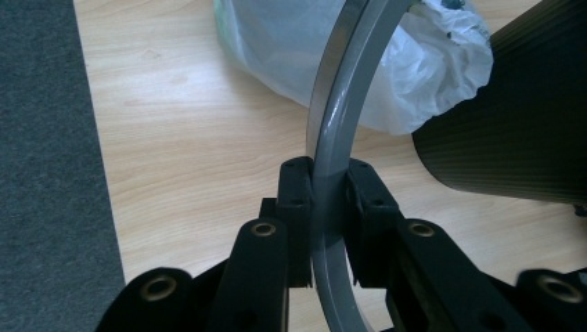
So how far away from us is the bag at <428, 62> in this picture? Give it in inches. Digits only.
10.8
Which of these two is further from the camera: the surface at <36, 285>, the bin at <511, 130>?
surface at <36, 285>
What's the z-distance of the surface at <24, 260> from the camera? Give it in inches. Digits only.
35.0
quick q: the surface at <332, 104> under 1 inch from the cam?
No.
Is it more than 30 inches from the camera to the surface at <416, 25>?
No.
